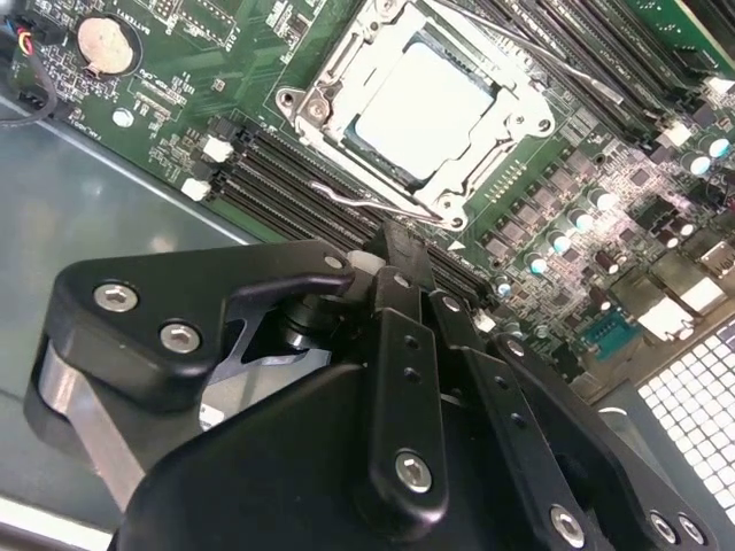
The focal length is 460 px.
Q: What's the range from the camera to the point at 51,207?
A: 20.6 cm.
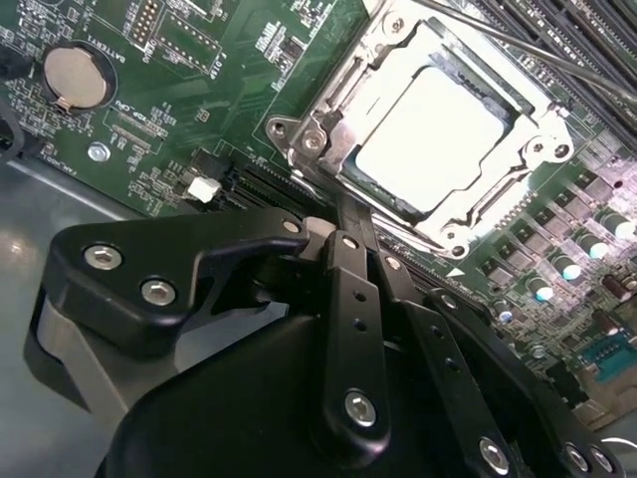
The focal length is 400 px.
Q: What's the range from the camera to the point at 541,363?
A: 21.7 cm.
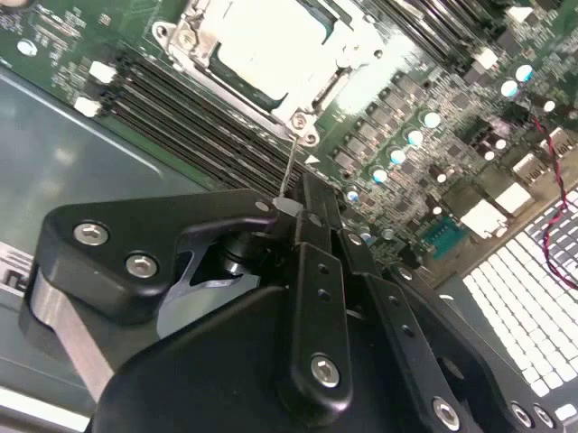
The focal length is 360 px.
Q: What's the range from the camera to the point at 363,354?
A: 7.9 cm.
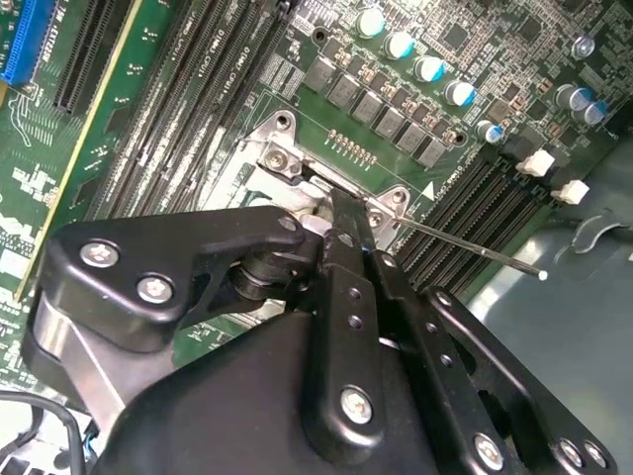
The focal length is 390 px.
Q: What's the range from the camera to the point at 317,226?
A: 13.3 cm.
